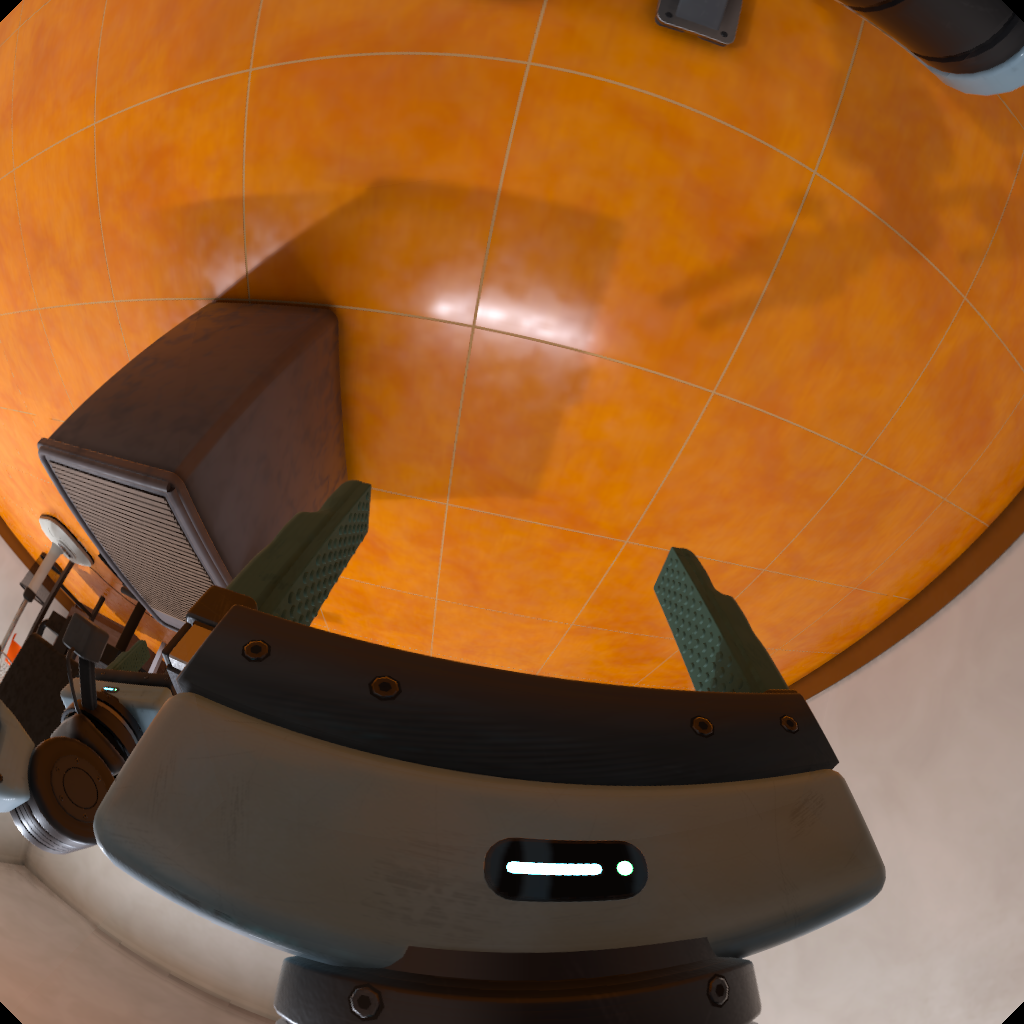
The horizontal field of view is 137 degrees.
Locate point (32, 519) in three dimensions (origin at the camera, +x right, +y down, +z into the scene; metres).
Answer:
(-2.652, 0.041, 1.274)

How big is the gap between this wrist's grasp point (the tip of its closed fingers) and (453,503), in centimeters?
70.2

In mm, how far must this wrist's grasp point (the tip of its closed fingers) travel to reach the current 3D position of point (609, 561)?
812

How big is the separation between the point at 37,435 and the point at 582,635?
2.00 meters

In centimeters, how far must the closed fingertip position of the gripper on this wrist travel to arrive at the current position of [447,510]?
72.1

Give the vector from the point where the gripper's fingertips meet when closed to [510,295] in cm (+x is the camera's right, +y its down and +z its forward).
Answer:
(-0.5, -30.5, 37.9)

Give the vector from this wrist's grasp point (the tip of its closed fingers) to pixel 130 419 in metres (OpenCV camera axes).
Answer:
(-0.424, -0.112, 0.178)

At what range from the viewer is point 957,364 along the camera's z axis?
439 millimetres

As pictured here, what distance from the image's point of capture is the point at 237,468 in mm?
401

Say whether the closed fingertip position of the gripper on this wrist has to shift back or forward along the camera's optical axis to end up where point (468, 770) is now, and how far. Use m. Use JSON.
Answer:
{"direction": "back", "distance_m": 0.105}

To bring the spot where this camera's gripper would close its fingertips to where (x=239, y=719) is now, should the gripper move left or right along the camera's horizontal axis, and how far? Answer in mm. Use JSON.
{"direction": "left", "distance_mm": 38}

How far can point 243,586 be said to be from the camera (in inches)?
3.19

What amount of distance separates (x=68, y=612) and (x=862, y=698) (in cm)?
516.8

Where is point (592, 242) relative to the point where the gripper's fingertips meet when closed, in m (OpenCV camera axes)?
(0.100, -0.354, 0.312)

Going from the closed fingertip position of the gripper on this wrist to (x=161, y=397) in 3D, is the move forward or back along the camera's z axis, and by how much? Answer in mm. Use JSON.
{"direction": "forward", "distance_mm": 209}

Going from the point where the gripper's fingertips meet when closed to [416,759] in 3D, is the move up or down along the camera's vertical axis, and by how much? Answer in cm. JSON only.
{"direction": "down", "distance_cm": 2.1}

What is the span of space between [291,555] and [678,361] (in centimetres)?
61.0

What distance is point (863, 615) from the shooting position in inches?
40.80

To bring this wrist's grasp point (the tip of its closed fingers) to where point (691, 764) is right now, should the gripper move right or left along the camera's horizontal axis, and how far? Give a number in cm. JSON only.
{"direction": "right", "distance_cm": 2.3}

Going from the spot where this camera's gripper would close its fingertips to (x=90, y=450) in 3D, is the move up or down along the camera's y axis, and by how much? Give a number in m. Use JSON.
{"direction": "up", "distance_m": 0.074}
